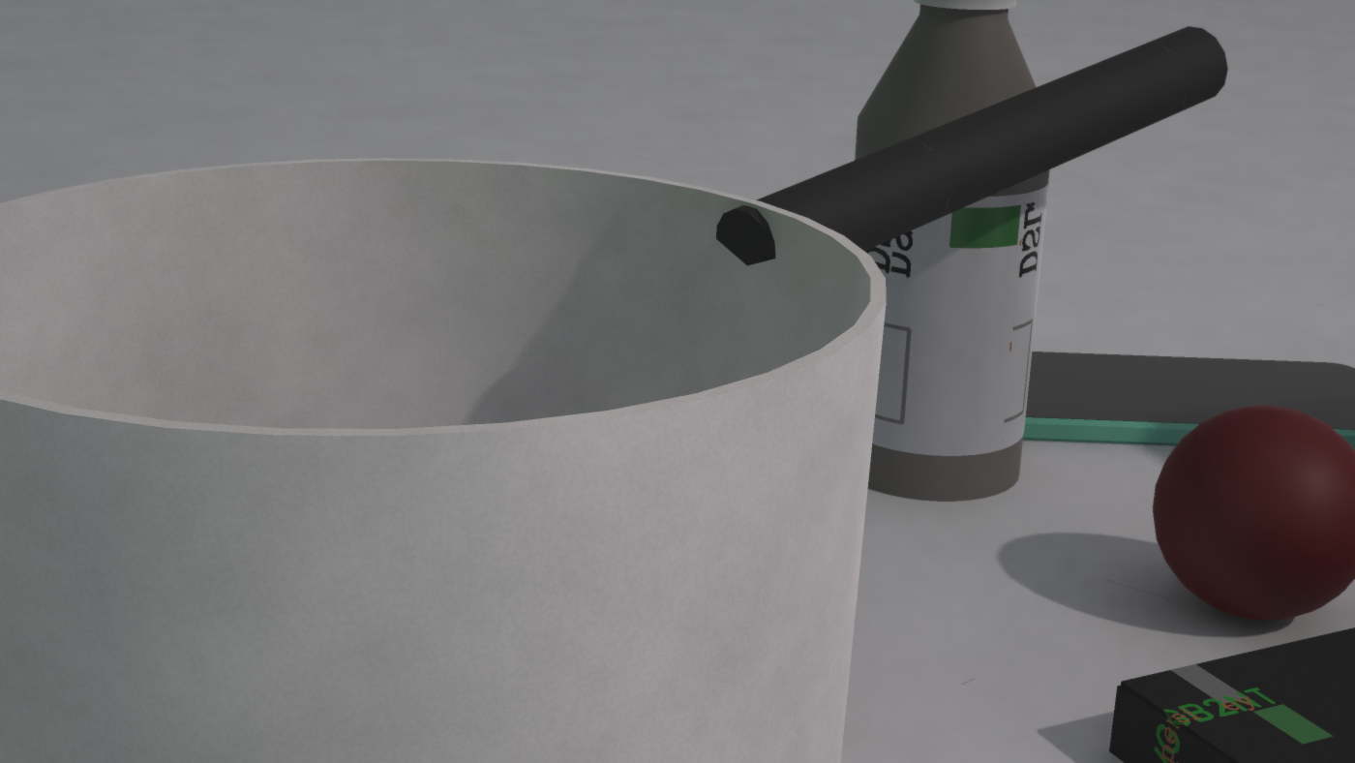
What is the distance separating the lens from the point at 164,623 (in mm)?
284

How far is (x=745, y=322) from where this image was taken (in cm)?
43.1

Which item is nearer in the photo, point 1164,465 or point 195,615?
point 195,615

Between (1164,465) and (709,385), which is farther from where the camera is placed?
(1164,465)

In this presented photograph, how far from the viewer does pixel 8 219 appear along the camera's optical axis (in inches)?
15.71

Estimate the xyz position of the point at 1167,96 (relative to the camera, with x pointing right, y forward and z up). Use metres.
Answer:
(0.134, 0.496, 0.078)

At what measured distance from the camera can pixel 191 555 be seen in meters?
0.278

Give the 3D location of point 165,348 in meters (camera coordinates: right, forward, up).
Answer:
(-0.125, 0.443, 0.008)

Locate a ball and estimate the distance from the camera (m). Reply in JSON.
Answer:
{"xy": [1259, 512], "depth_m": 0.454}

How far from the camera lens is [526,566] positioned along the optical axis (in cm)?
28.5

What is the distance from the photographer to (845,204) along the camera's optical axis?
0.430 meters

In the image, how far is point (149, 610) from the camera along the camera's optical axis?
28.4 centimetres

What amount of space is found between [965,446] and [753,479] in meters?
0.256

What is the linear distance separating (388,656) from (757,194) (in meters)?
0.683

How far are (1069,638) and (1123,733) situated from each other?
0.200 ft

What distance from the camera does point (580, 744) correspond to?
0.986 feet

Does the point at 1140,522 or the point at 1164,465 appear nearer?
the point at 1164,465

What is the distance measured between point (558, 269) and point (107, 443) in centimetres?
19.7
